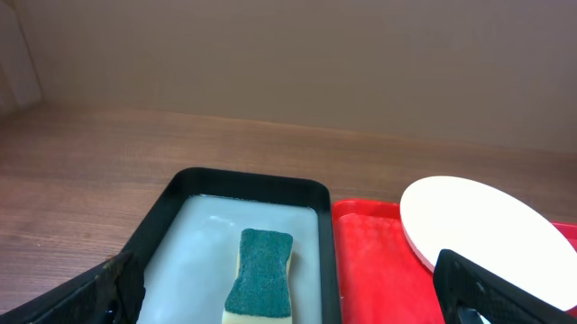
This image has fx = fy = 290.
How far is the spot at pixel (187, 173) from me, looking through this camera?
14.3 in
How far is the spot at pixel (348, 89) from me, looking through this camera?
22.5 in
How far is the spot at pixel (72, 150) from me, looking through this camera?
17.9 in
